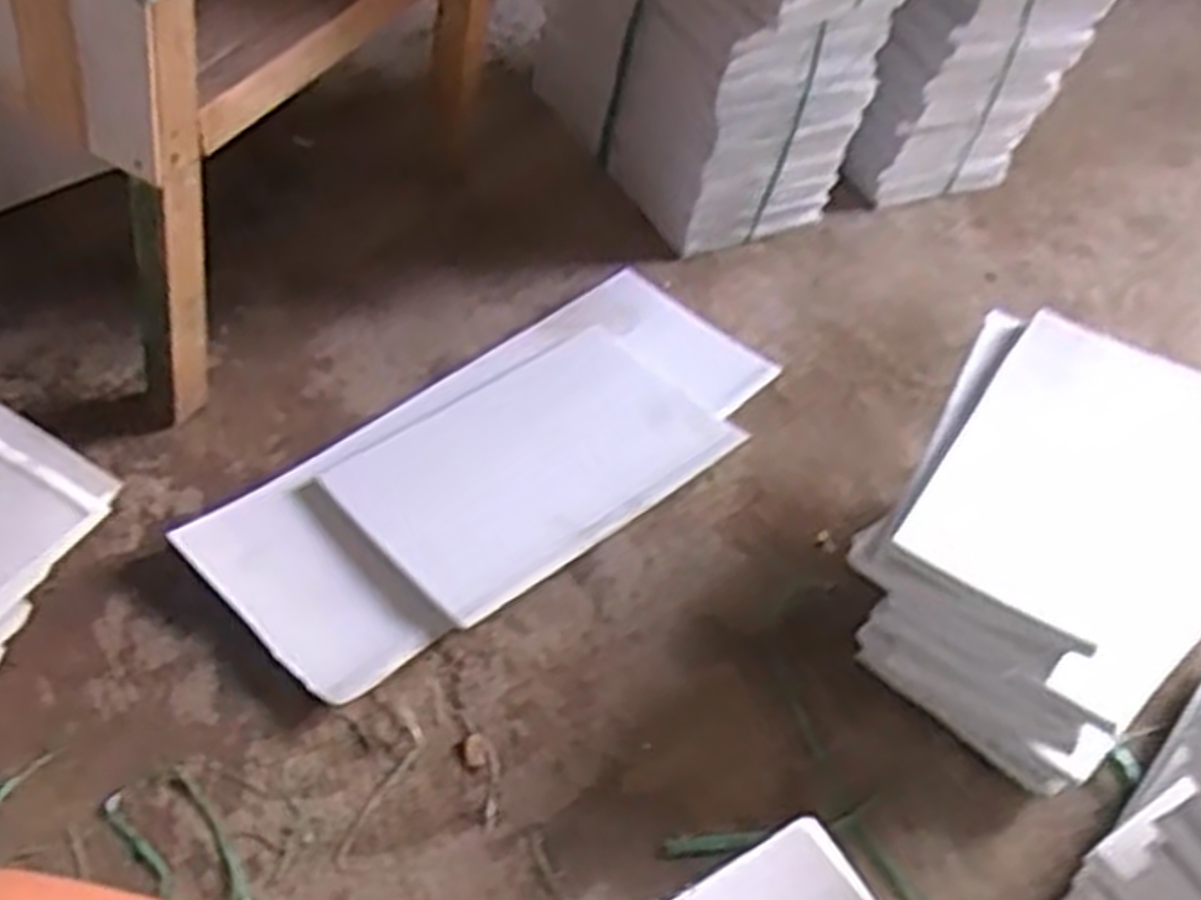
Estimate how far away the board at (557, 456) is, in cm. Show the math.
Endpoints: (390, 562), (671, 380)
Real span ~ 24.6 cm
Span in the image = sqrt((671 - 390)**2 + (562 - 380)**2) = 335 px
Focal length ~ 1210 px
Distance = focal length * real span / span in the image = 1210 * 24.6 / 335 = 88.9 cm
